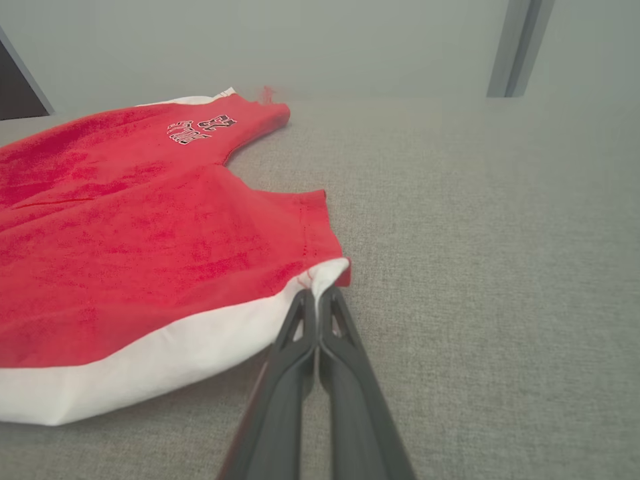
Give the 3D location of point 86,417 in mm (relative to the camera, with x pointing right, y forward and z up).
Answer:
(-98, 128, -74)

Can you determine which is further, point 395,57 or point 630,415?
point 395,57

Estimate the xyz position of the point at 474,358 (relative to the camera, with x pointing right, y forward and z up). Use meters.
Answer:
(0.065, 0.135, -0.050)

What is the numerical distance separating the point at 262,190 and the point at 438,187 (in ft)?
0.39

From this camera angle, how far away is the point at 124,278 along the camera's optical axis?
168mm

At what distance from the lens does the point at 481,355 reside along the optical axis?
136 millimetres

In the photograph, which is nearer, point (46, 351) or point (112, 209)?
point (46, 351)

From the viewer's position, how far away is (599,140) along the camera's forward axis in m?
0.25

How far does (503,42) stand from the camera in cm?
53.4

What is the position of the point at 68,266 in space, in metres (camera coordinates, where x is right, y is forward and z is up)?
(-0.137, 0.174, -0.014)

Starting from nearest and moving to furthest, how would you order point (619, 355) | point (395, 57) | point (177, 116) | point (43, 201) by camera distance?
point (619, 355), point (43, 201), point (177, 116), point (395, 57)

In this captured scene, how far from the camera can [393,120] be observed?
30.3 cm

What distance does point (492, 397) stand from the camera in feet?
0.41

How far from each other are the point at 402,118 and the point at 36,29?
0.78m

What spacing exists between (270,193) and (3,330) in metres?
0.16

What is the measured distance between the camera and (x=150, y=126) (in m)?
0.30

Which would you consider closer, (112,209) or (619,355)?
(619,355)

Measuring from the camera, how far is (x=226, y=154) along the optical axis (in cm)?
26.6

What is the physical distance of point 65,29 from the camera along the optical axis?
24.94 inches

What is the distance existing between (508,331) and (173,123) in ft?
1.01

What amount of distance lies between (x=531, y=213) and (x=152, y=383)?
8.45 inches

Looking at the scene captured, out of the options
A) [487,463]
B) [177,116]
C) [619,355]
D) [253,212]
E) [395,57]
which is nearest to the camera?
[487,463]

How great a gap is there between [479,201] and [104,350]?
21.6 cm
